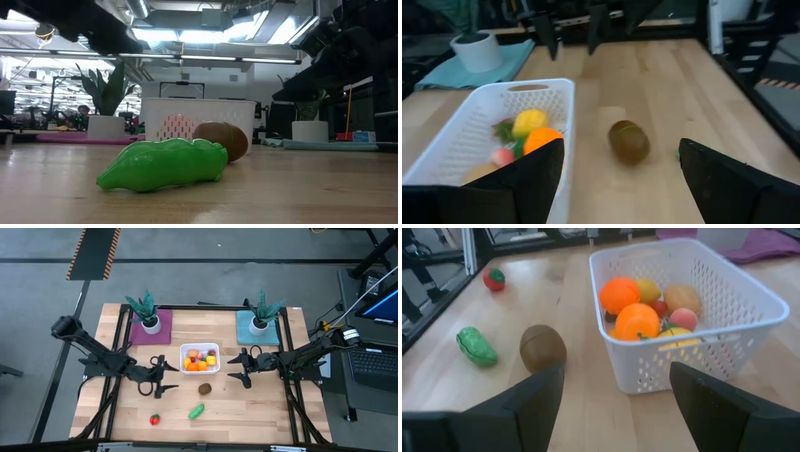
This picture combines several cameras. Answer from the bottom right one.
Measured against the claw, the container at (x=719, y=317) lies right.
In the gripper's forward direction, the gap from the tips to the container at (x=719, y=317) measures 5.9in.
